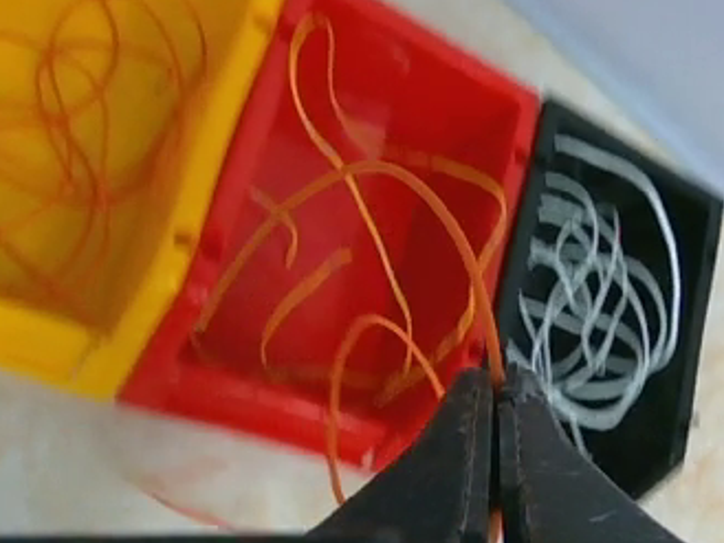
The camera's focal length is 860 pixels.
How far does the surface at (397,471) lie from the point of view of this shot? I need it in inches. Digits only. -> 3.8
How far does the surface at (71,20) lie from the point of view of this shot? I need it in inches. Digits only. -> 14.7
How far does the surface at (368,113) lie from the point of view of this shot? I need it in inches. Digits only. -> 16.0
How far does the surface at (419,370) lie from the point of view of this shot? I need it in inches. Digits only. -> 14.4
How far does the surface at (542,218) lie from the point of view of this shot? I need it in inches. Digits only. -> 16.7
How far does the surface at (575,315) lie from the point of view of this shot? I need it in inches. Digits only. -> 17.0
